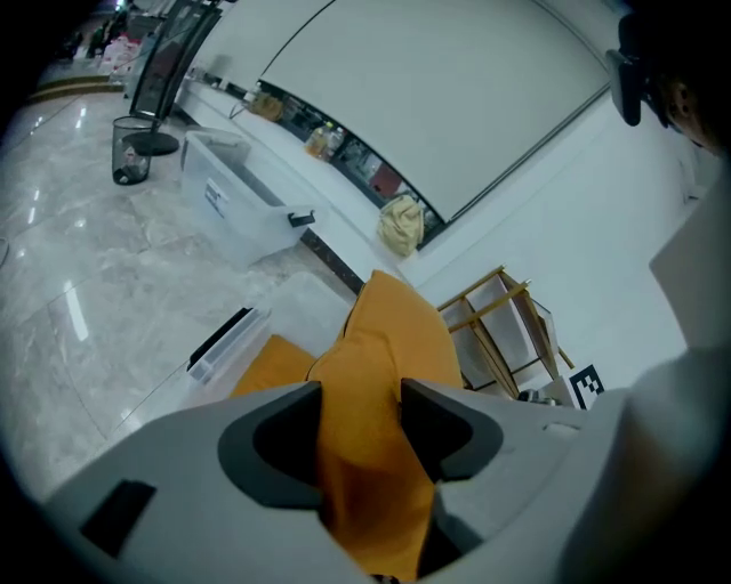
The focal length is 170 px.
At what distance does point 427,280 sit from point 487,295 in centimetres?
34.1

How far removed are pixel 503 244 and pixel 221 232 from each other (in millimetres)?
1207

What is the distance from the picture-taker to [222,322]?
436mm

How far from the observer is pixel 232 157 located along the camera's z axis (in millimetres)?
662

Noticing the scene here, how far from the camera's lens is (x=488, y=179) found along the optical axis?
27.46 inches

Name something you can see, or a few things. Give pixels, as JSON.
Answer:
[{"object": "orange pillow", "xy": [394, 332]}]

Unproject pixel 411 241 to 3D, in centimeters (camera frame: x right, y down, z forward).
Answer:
(20.5, -22.9, 72.7)

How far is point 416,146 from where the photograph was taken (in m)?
0.73

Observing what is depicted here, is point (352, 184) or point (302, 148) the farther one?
point (352, 184)

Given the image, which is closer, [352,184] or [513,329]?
[513,329]

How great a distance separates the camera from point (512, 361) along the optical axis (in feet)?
2.86

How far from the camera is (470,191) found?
757mm

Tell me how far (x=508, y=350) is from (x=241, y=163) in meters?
2.02

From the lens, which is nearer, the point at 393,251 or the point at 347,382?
the point at 347,382

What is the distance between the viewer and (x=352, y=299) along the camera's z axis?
96.5 cm

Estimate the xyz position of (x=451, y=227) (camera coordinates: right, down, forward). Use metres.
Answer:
(0.457, -0.347, 0.823)

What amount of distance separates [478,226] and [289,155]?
1.01 metres

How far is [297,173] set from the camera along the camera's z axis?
2.519 feet
